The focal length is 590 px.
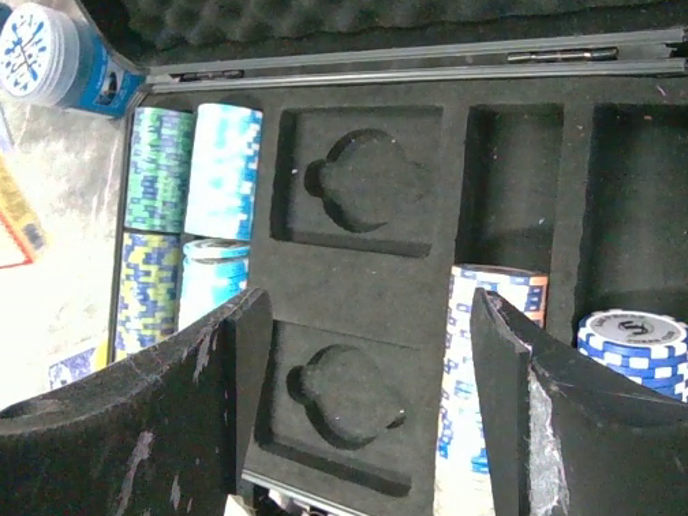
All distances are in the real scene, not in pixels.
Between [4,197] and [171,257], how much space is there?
0.299ft

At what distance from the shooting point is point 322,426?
1.018 feet

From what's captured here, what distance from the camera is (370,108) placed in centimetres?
27.5

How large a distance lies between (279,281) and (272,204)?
4.0 centimetres

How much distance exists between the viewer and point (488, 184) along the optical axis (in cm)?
25.9

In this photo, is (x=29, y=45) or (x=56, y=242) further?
(x=56, y=242)

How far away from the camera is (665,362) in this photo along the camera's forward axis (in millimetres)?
195

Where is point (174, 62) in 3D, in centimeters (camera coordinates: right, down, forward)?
(-9.5, -11.1, 33.8)

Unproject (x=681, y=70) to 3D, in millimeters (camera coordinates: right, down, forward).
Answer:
(121, -67, 199)

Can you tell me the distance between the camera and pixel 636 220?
0.229 m

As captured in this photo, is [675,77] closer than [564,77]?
Yes

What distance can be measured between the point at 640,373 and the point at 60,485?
18.9 centimetres

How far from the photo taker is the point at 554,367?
0.292 ft

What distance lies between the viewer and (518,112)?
245 mm

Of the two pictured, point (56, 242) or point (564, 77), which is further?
point (56, 242)

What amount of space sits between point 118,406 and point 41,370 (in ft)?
1.603

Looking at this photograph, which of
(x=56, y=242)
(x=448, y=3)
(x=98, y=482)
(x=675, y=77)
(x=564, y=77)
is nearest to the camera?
(x=98, y=482)

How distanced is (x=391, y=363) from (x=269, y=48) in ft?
0.559

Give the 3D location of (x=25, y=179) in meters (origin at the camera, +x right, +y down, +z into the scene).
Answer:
(-0.270, -0.067, 0.522)

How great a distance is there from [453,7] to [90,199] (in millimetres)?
337

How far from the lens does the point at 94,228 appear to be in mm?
470

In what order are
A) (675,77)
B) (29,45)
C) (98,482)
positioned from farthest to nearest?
1. (29,45)
2. (675,77)
3. (98,482)

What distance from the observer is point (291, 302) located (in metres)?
0.298
